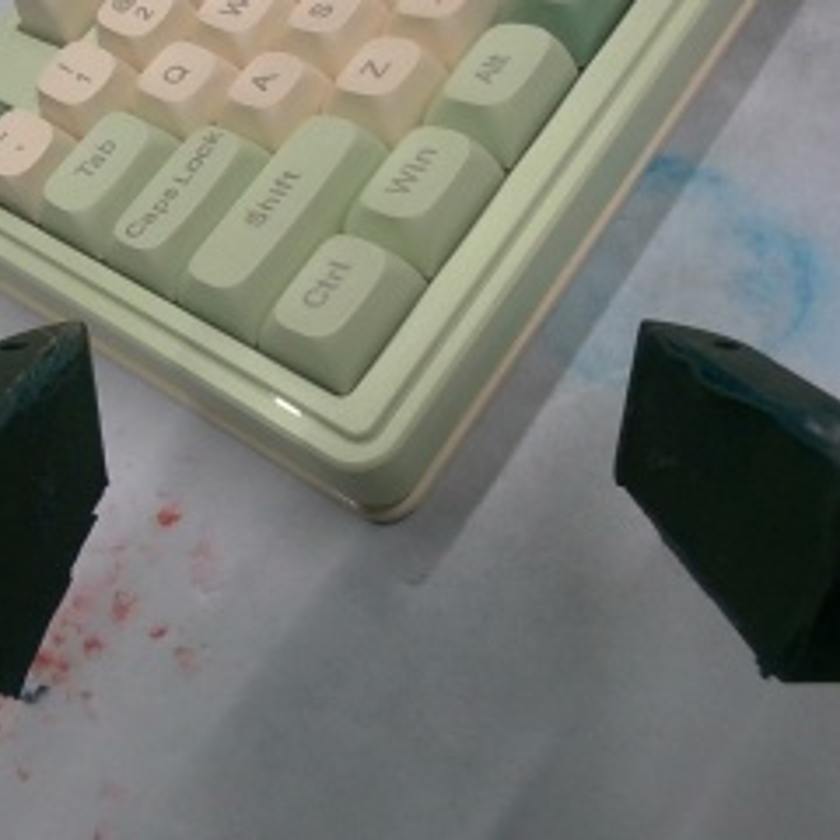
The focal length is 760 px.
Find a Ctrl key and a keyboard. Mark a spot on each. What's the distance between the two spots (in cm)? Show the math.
Ctrl key: at (334, 302), depth ≈ 11.3 cm
Keyboard: at (351, 435), depth ≈ 11.2 cm
Offset in the image plane ≈ 2.0 cm
Depth offset = 11.3 − 11.2 = 0.1 cm
Total distance = √(offset in the image plane² + depth offset²) = √(2.0² + 0.1²) = 2.0 cm
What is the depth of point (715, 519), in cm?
8.7
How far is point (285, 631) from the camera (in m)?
0.125
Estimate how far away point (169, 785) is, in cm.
12.0
